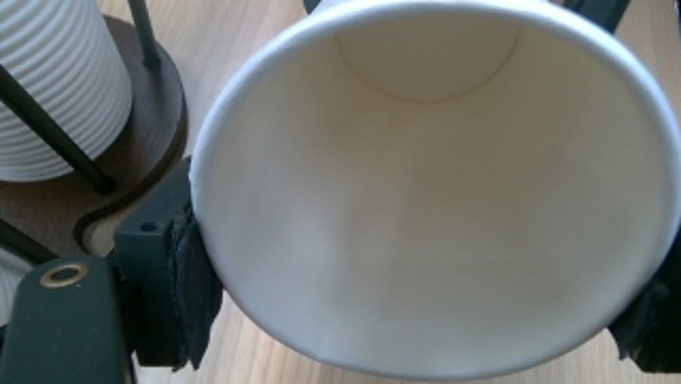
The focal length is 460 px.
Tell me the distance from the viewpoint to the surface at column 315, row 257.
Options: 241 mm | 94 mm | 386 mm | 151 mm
94 mm
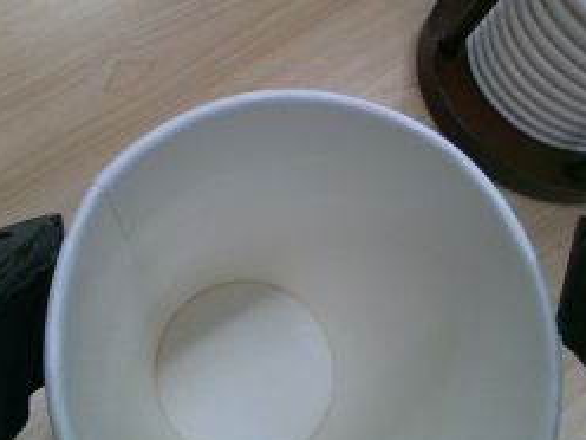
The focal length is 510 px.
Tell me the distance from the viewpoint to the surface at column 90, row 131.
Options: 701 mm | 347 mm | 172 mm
172 mm
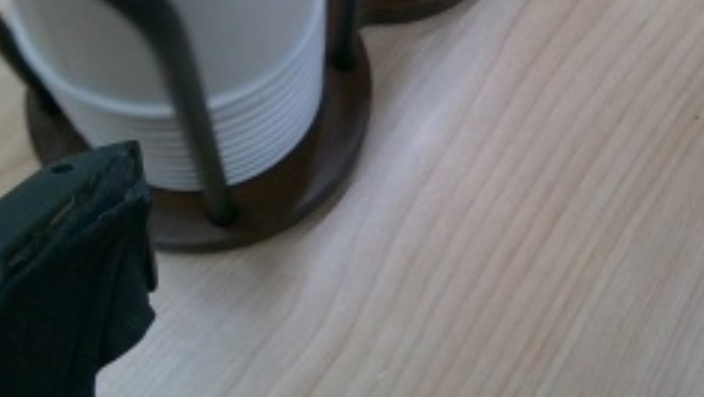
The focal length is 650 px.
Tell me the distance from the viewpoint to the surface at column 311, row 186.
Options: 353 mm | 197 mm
197 mm
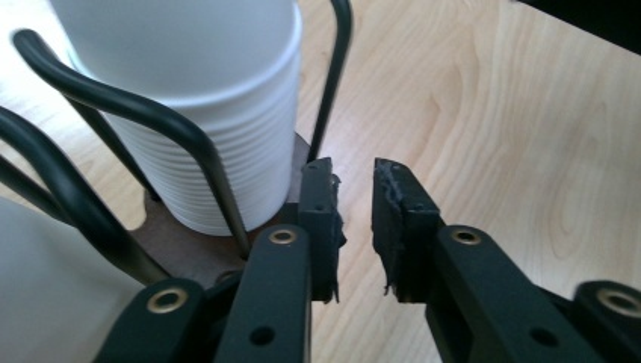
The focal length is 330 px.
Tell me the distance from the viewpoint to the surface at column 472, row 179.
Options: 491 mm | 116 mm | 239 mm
239 mm
